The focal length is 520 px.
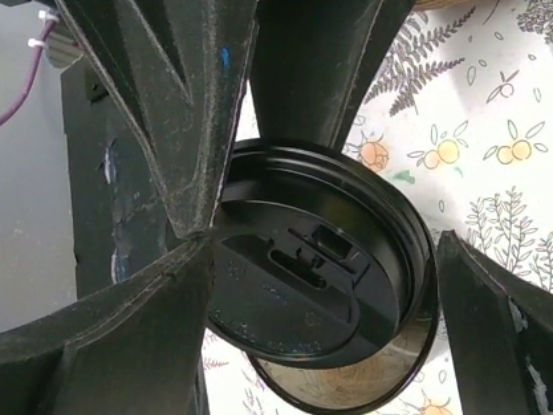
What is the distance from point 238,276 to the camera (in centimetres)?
17.0

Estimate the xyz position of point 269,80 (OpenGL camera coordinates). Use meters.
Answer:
(-0.002, 0.041, -0.167)

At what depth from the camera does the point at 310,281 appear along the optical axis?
0.526ft

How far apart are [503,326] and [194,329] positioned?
2.87 inches

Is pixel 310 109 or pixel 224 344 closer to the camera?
pixel 310 109

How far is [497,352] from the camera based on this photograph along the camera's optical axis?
95 mm

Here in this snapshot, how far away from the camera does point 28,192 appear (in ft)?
1.720

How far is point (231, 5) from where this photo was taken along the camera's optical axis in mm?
112

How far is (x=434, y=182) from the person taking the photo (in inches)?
10.42

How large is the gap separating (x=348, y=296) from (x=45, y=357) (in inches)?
4.02

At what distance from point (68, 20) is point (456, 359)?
5.26 inches

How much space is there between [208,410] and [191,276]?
247 millimetres

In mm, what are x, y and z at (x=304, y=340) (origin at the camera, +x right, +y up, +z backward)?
(10, -44, -178)

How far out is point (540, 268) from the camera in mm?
228

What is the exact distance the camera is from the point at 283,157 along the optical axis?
0.146 m

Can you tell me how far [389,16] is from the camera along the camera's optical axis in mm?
143

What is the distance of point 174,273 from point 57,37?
491 millimetres

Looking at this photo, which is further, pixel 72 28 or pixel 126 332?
pixel 72 28

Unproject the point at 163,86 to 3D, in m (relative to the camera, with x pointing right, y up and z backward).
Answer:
(-0.029, 0.031, -0.137)

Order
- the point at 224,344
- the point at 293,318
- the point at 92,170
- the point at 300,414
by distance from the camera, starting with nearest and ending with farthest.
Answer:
the point at 293,318 < the point at 300,414 < the point at 224,344 < the point at 92,170

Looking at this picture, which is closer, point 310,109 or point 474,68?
point 310,109

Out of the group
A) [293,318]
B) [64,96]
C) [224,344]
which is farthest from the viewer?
[64,96]

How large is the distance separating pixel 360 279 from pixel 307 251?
0.017m
